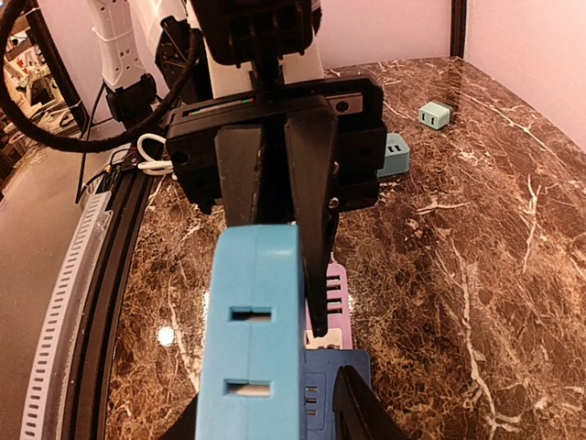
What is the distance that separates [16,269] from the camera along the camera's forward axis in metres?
0.380

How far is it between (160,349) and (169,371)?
26mm

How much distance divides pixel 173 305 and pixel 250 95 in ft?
0.796

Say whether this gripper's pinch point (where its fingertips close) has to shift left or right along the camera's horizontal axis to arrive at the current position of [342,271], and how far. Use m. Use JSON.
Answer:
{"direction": "right", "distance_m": 0.049}

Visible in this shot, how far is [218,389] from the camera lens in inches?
2.16

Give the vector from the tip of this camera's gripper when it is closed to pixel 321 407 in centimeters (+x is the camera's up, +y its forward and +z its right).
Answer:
(-4.1, 4.4, 1.8)

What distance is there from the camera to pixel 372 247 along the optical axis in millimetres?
309

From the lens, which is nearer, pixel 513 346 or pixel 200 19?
pixel 200 19

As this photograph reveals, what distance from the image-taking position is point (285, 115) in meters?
0.118

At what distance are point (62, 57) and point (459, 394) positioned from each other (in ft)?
3.130

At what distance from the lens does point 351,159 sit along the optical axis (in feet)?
0.499

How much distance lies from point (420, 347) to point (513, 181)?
26.4 cm

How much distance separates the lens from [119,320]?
11.77 inches

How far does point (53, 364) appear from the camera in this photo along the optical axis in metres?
0.262

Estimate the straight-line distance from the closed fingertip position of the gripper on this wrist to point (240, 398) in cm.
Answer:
4.5

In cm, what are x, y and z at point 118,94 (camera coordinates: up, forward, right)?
(20.4, 43.4, -27.0)

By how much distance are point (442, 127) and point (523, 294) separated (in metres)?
0.293

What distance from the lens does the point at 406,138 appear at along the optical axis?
0.427 meters

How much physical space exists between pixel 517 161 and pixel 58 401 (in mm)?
642

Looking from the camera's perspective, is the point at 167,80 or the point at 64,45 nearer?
the point at 167,80

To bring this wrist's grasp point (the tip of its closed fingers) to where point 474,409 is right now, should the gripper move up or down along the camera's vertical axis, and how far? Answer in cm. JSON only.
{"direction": "down", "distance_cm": 9.4}

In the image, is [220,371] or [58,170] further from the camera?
[58,170]

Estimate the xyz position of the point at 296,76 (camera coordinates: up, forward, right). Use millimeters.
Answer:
(78, 158, 6)

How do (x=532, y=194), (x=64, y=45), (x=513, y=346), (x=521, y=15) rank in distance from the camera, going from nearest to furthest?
(x=513, y=346)
(x=532, y=194)
(x=521, y=15)
(x=64, y=45)

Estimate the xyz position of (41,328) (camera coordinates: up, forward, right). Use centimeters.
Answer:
(-13.5, 29.6, -30.5)

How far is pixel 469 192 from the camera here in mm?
335

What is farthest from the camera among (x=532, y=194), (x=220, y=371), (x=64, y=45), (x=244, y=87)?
(x=64, y=45)
